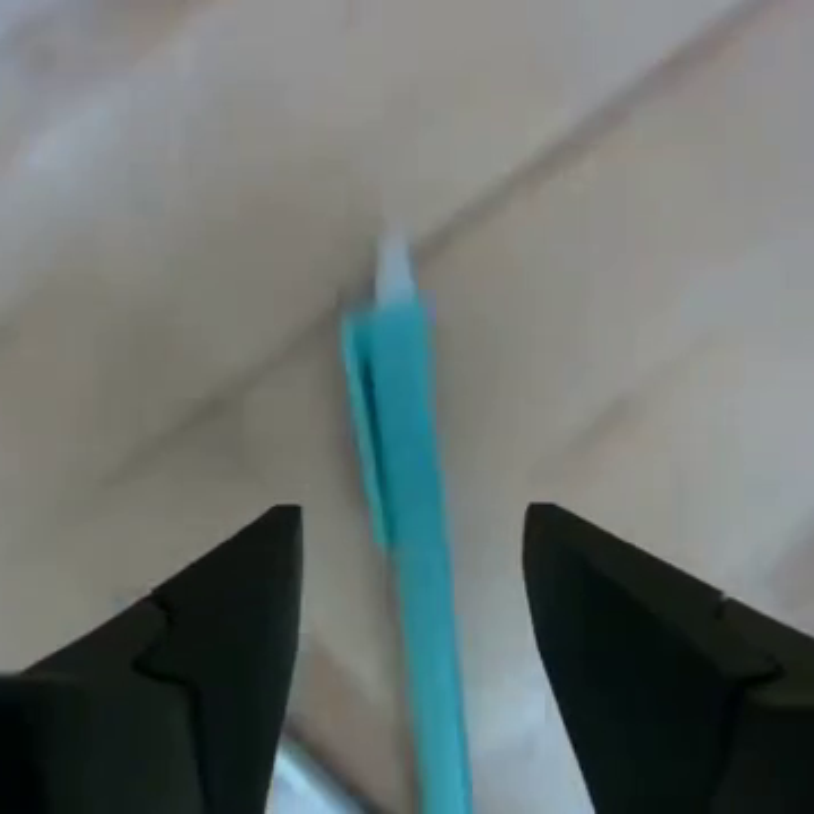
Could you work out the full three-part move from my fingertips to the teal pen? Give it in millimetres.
left 1 mm / up 1 mm / forward 8 mm
